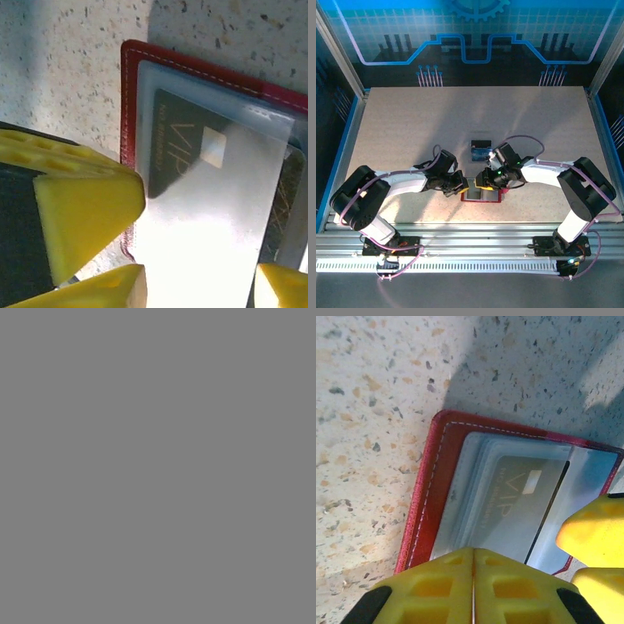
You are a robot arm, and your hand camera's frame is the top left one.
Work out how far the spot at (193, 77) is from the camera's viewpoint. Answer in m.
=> Estimated at 0.110 m.
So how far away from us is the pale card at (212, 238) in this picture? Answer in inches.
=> Around 4.7 in.
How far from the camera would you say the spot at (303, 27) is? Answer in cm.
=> That's 8.0 cm.
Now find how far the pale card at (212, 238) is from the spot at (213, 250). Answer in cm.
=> approx 0.5 cm
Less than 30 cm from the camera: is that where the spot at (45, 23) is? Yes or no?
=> yes
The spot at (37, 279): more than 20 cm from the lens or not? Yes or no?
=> no
